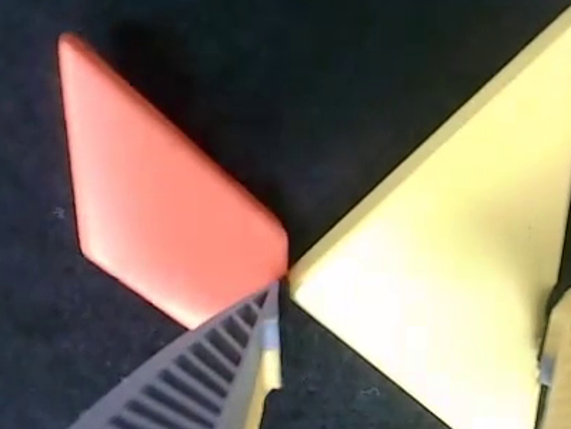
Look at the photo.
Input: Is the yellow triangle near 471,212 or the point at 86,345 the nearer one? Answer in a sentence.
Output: The yellow triangle near 471,212 is the nearer one.
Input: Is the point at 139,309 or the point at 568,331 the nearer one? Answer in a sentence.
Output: The point at 568,331 is the nearer one.
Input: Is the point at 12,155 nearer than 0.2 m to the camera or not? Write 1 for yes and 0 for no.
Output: 1
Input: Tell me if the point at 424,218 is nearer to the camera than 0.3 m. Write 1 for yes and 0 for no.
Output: 1
